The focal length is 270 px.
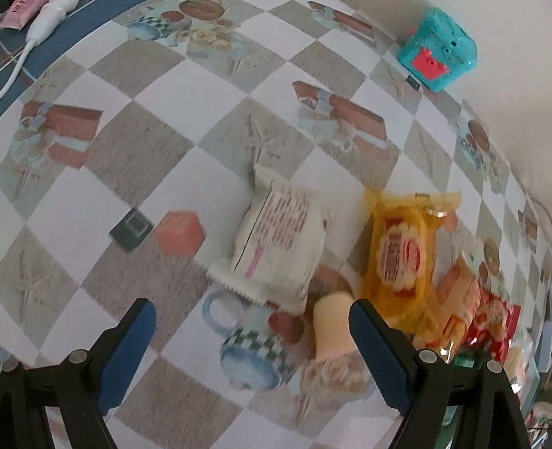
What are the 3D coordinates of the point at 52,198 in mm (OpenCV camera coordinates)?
(-150, -19, 133)

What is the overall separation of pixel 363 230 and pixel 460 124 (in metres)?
0.246

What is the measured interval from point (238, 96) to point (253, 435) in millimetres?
247

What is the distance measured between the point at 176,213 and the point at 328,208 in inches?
4.07

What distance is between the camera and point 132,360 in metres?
0.078

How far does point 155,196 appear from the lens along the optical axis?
6.10 inches

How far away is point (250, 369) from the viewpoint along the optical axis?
0.149m

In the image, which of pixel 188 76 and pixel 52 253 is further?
pixel 188 76

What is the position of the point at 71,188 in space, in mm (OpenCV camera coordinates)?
(-136, -25, 138)

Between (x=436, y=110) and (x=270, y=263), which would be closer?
(x=270, y=263)

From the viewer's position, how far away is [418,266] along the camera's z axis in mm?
143

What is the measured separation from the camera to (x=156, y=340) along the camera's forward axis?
0.137 m

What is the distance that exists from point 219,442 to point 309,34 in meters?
0.369

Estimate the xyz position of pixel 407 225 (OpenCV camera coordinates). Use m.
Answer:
(0.083, 0.000, 0.154)

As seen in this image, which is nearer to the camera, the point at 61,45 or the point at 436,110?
the point at 61,45

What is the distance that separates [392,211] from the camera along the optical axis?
0.164m

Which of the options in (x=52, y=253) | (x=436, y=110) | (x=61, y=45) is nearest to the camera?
(x=52, y=253)

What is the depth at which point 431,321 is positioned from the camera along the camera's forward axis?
15.0cm

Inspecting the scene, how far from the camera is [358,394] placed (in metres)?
0.165

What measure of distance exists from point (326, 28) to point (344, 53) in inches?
1.69

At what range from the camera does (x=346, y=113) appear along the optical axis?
21.3 cm

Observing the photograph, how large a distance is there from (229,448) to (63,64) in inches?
13.49

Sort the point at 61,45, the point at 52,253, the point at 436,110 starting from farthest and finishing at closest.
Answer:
1. the point at 436,110
2. the point at 61,45
3. the point at 52,253
